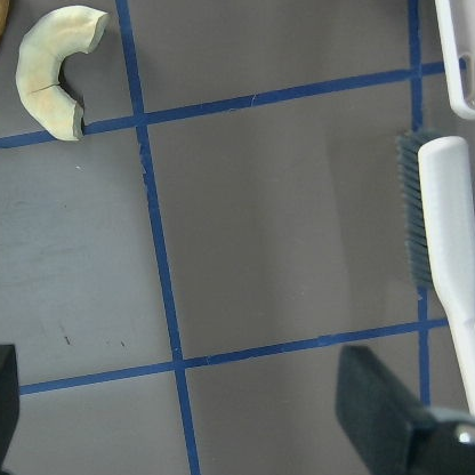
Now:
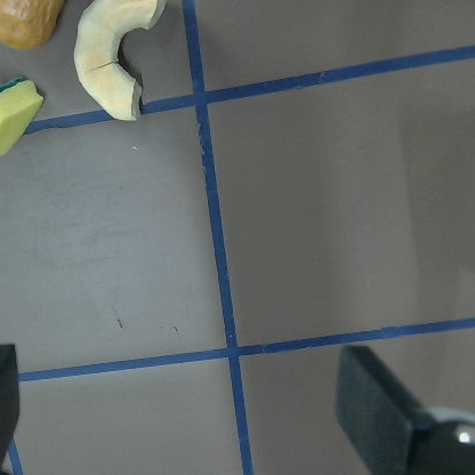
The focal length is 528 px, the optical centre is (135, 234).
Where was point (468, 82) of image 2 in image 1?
[387, 104]
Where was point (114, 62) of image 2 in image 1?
[55, 84]
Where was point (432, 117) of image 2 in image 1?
[356, 136]
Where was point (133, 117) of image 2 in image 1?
[75, 137]
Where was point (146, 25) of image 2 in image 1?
[86, 50]
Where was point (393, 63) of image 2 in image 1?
[319, 86]
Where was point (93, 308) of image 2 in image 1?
[39, 327]
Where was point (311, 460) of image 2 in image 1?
[256, 468]
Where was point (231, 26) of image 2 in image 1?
[167, 51]
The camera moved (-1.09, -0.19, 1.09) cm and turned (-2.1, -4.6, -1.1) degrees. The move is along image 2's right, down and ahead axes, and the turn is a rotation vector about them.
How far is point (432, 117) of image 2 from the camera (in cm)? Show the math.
In image 1: (356, 136)
Lens distortion: small
Without the rotation = (356, 136) rotated by (2.1, 4.6, 1.1) degrees = (412, 117)
Parallax in x = 412 - 432 = -20 px
Pixels from centre = 412 - 135 = 277 px
Depth = (focal length * move right - pixels from centre * move ahead) / parallax = (528 * (-1.09) - 277 * 1.09) / (-20) = (-575.52 - 301.93) / (-20) = -877.45 / (-20) = 43.9 cm
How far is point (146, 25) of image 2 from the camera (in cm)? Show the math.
In image 1: (86, 50)
Lens distortion: small
Without the rotation = (86, 50) rotated by (2.1, 4.6, 1.1) degrees = (132, 28)
Parallax in x = 132 - 146 = -14 px
Pixels from centre = 132 - 135 = -3 px
Depth = (focal length * move right - pixels from centre * move ahead) / parallax = (528 * (-1.09) - (-3) * 1.09) / (-14) = (-575.52 - (-3.27)) / (-14) = -572.25 / (-14) = 40.9 cm
